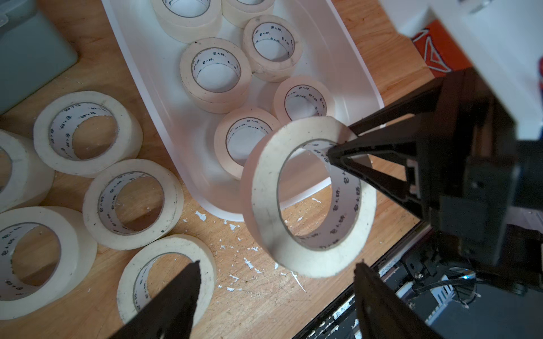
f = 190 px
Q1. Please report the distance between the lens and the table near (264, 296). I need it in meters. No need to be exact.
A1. 0.28 meters

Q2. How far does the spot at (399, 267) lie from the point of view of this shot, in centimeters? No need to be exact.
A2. 34 centimeters

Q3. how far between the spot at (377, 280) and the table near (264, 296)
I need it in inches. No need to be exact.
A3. 10 inches

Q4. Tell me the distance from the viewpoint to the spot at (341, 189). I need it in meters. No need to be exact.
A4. 0.17 meters

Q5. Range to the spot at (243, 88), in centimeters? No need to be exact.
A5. 28 centimeters

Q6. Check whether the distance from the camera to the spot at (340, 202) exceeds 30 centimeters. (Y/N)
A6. N

